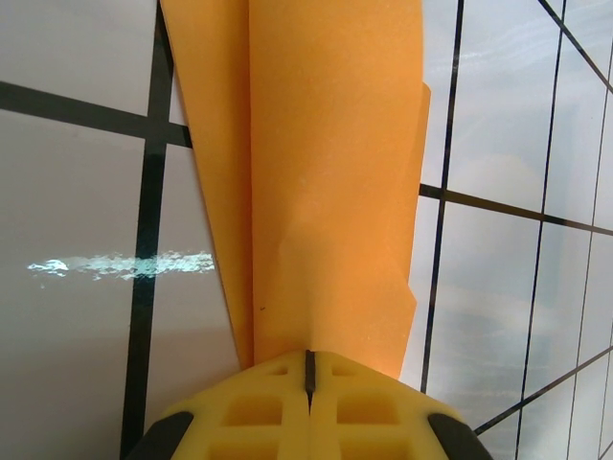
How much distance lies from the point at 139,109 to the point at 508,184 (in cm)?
15.7

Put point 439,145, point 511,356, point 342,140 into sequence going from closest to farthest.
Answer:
point 342,140
point 439,145
point 511,356

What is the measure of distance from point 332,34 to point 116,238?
0.204 ft

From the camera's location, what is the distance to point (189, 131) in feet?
0.241

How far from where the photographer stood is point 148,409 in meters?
0.072

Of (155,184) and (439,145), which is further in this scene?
(439,145)

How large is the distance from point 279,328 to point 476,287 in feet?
0.339

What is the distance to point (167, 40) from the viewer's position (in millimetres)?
69

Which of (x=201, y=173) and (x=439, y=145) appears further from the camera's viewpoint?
(x=439, y=145)

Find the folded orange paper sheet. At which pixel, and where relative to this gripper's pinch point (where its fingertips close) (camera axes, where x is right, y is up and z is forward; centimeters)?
[330,164], offset (0.5, 5.0, -0.7)

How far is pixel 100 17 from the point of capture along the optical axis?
0.203 feet

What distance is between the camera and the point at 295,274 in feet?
0.282

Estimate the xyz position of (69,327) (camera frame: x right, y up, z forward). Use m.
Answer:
(-0.039, -0.016, 0.063)

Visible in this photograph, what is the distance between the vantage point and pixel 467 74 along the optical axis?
0.139 meters

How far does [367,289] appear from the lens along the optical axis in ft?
0.345

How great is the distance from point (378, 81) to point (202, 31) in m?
0.044

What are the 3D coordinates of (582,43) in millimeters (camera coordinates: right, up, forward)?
(162, 110, 219)

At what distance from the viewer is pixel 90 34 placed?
0.201 ft
